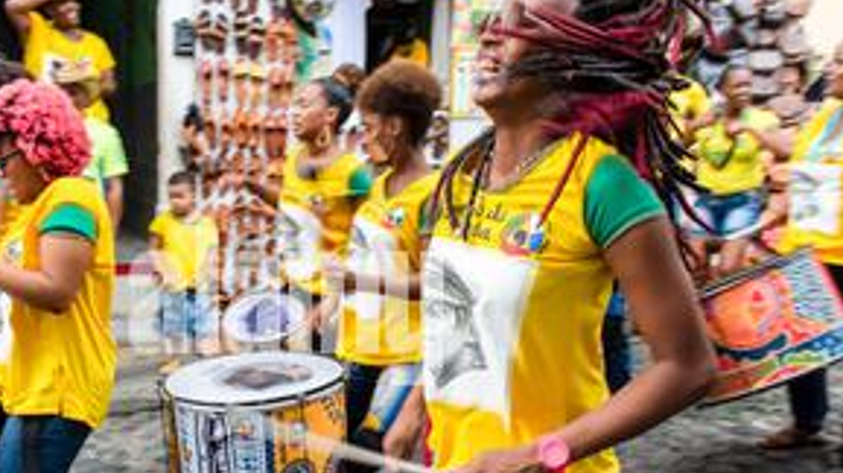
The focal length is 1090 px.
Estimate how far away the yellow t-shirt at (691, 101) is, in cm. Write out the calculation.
Opposite edges: (683, 78), (683, 132)
Actual size ≈ 33.6 cm
Size in the image = 132 - 78 = 54 px
Distance from the camera = focal length × actual size / size in the image = 1090 × 33.6 / 54 = 678.2 cm
